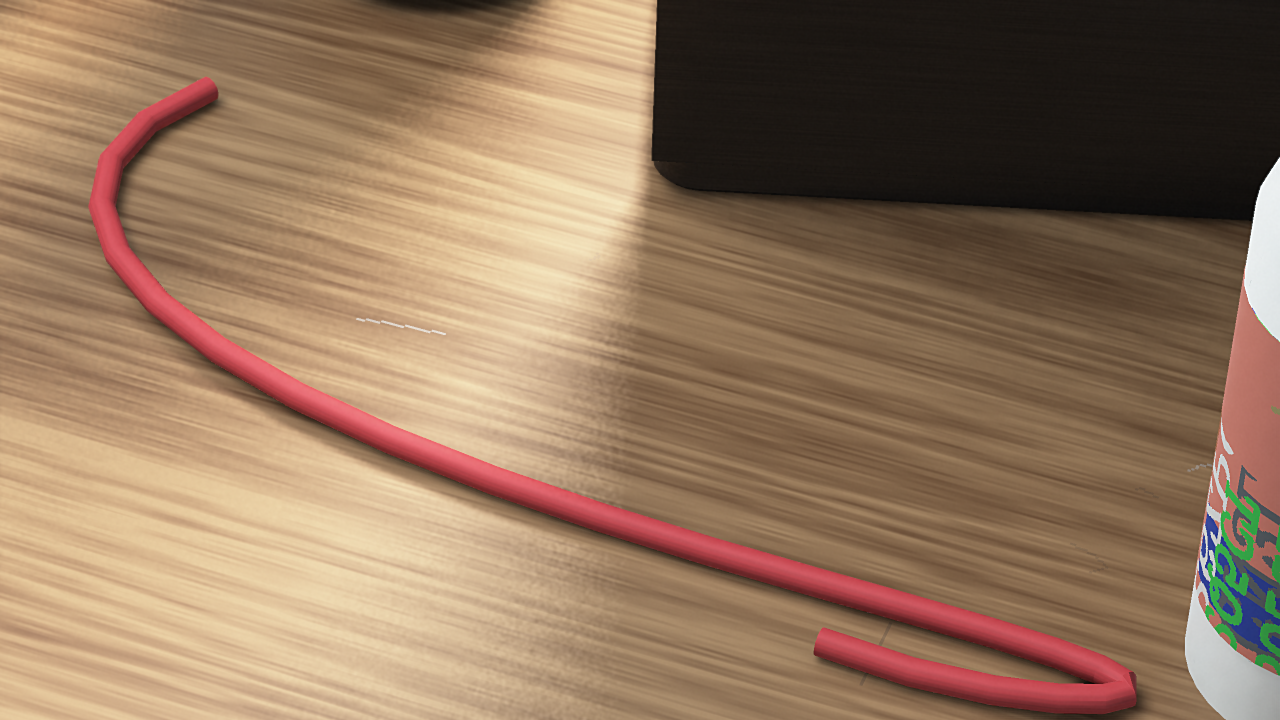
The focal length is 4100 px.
- How far off is the surface at (1079, 202) from whoever took this picture?
[A] 14in
[B] 29in
- B
- How far is the surface at (1097, 674) from where the picture was taken?
[A] 25in
[B] 13in
- A
- is the surface at (1207, 243) closer than 20in to the camera
[A] Yes
[B] No
- B
- Please tell me the depth of the surface at (769, 415) as seen from the camera.
[A] 42in
[B] 27in
- B
- Quick check: how far is the surface at (1189, 133) from the surface at (1207, 243)? (in inches) Roughly is fine.
- 1in
